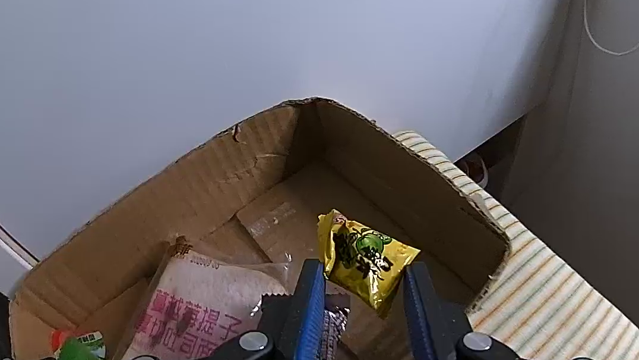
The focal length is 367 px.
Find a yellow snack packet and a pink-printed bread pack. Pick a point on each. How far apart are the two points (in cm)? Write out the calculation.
Yellow snack packet: at (366, 258), depth: about 11.7 cm
Pink-printed bread pack: at (202, 310), depth: about 15.8 cm
Offset in the image plane: about 8.7 cm
Depth offset = 15.8 - 11.7 = 4.1 cm
Straight-line distance = sqrt(offset in the image plane^2 + depth offset^2) = sqrt(8.7^2 + 4.1^2) = 9.6 cm
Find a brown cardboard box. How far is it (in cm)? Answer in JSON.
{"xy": [250, 173], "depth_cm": 23.9}
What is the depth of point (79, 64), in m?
0.136
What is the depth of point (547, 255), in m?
0.210
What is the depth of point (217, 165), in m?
0.221
